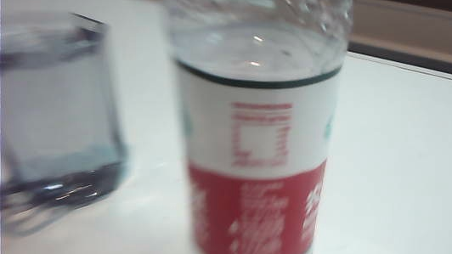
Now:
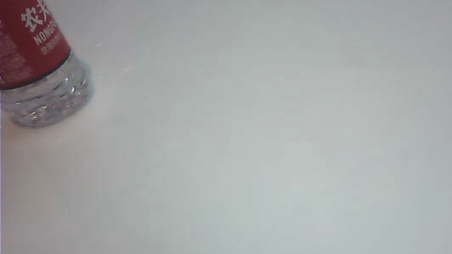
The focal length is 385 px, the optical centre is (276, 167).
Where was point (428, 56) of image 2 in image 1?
out of view
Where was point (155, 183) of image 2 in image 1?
out of view
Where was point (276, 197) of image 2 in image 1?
out of view
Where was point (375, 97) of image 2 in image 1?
out of view
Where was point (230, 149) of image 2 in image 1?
out of view
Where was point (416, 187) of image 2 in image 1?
out of view
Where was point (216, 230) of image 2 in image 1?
out of view
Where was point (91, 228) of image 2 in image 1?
out of view
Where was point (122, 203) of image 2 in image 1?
out of view
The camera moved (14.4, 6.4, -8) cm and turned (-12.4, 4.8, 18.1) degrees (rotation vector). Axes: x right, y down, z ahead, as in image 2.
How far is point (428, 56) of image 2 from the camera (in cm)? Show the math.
Match in image 1: out of view, so can't triangulate
Depth ~ 28.2 cm
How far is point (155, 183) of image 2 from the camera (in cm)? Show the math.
Match in image 1: out of view, so can't triangulate
Depth ~ 22.7 cm
